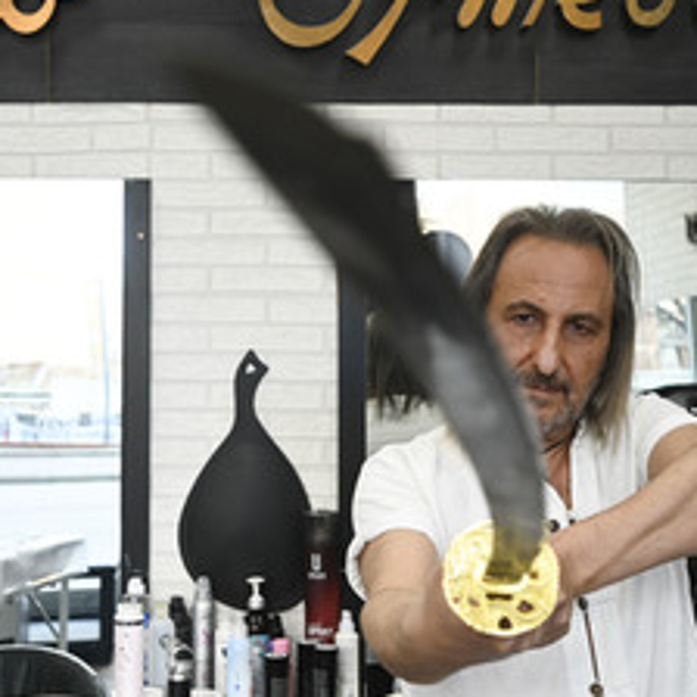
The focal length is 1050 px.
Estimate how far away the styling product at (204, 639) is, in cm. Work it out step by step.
Edges: (204, 575), (204, 689)
Real span ≈ 24.4 cm
Apparent span = 689 − 575 = 114 px
Depth = focal length × real span ÷ apparent span = 1050 × 24.4 ÷ 114 = 224.7 cm
